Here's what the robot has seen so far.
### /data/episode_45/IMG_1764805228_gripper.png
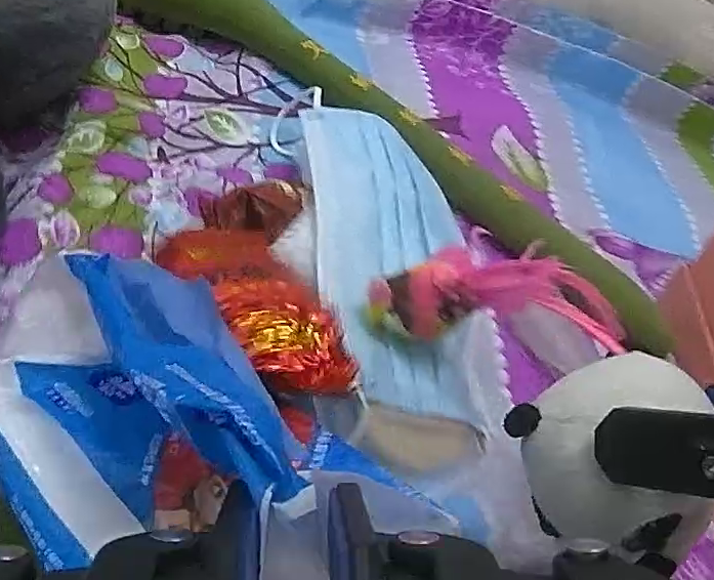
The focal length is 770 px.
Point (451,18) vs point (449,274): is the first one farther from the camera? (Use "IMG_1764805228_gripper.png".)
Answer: Yes.
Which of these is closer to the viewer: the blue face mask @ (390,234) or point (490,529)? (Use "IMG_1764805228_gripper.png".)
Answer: point (490,529)
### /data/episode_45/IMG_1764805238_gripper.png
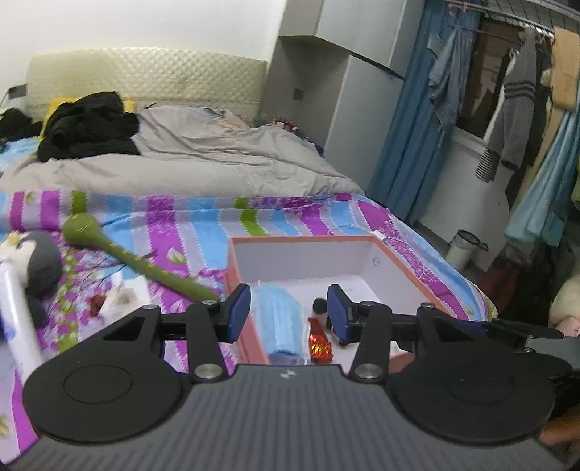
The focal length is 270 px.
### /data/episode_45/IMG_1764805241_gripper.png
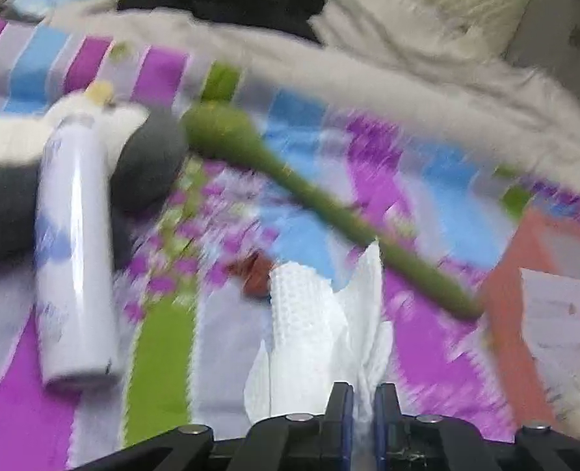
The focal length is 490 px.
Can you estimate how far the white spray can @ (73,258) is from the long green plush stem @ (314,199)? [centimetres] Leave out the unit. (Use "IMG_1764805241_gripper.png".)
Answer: 30.0
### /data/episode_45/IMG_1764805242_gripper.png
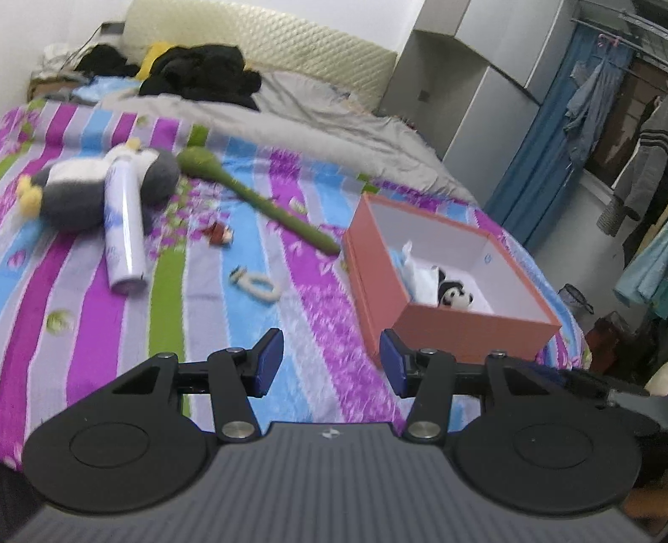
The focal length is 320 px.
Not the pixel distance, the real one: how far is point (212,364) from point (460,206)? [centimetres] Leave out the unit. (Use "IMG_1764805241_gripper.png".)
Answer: 44.9
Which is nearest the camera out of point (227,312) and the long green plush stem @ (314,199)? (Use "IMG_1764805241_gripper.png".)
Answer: point (227,312)
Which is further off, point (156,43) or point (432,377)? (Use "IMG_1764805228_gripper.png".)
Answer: point (156,43)
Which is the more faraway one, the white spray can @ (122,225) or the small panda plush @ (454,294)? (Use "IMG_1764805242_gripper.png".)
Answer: small panda plush
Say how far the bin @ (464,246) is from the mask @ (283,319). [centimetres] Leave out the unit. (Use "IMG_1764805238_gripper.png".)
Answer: 198.0
